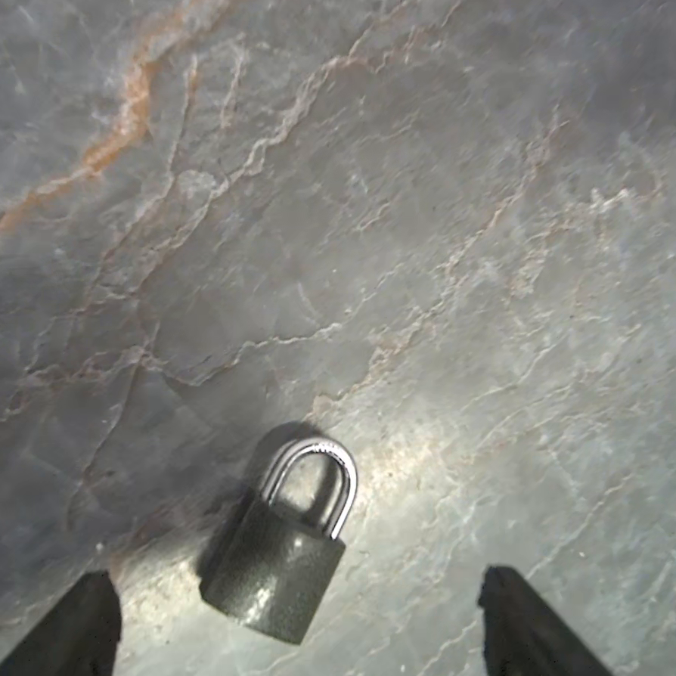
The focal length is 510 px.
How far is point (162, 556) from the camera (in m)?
0.140
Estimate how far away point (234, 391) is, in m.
0.146
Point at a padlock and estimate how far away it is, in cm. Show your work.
Location: (274, 570)
Edge pixels: (245, 511), (340, 558)
Apparent span = sqrt((340 - 245)^2 + (558 - 511)^2) = 106 px
Actual span: about 3.0 cm
Distance from the camera = focal length * actual span / apparent span = 510 * 3.0 / 106 = 14.4 cm
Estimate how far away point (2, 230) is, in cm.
12.9
